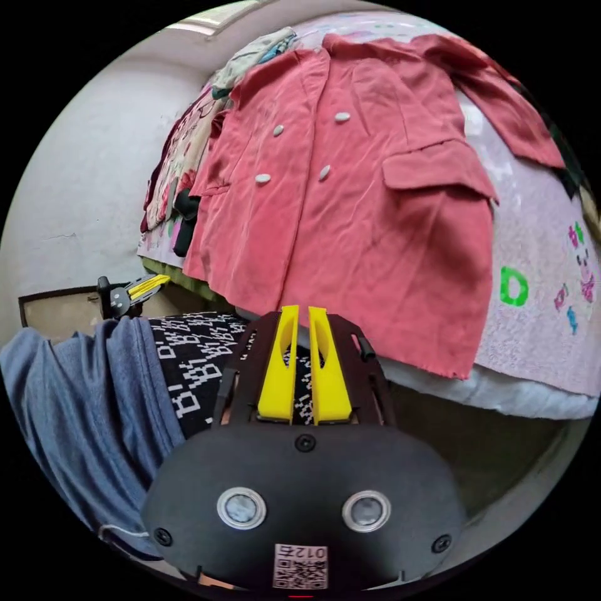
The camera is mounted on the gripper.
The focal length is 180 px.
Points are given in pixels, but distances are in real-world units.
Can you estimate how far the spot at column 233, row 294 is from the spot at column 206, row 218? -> Estimated: 31.5 cm.
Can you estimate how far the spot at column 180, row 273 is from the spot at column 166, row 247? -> Estimated: 32.4 cm.
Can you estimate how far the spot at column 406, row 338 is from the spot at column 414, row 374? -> Estimated: 6.5 cm.
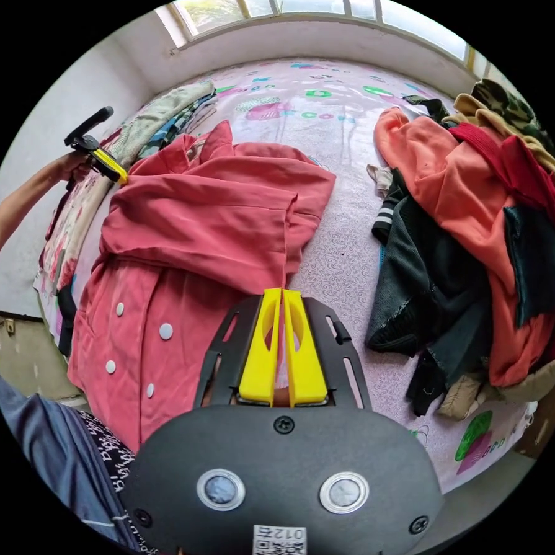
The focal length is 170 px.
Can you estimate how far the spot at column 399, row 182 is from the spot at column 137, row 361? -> Estimated: 67.1 cm.
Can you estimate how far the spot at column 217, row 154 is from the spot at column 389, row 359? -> Estimated: 52.4 cm.
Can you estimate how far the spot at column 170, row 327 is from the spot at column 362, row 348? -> Estimated: 34.8 cm.
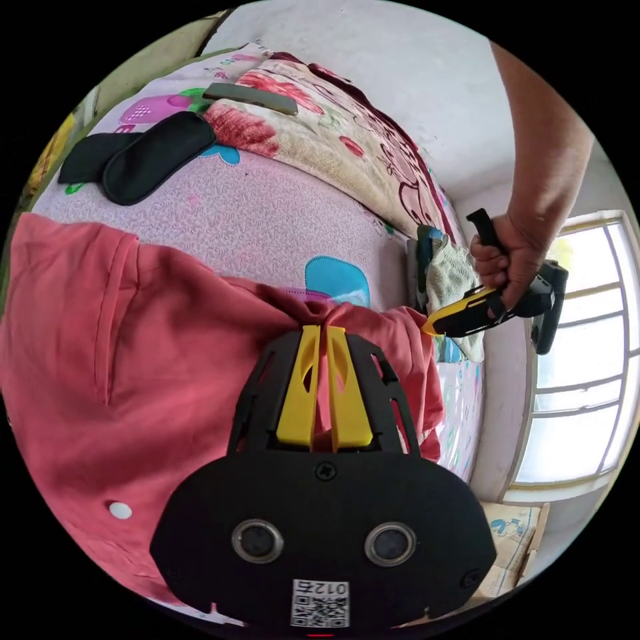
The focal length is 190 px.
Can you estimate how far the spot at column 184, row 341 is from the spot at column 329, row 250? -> Estimated: 28.2 cm.
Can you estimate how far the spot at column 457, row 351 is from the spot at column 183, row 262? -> Estimated: 65.2 cm.
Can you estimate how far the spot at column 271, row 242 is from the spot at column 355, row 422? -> Estimated: 27.4 cm.
